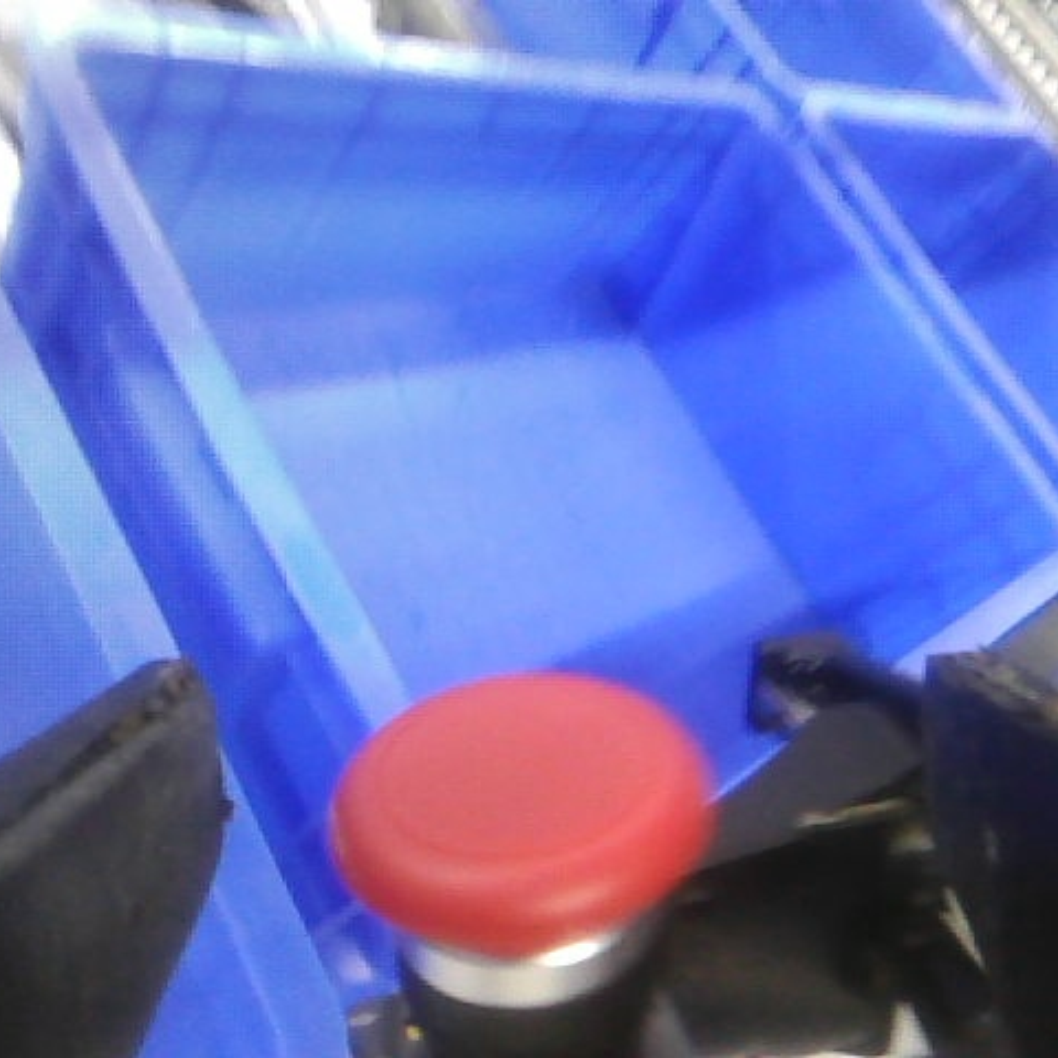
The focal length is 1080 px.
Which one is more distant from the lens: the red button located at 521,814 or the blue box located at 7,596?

The blue box

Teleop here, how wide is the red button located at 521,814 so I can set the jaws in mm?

44mm

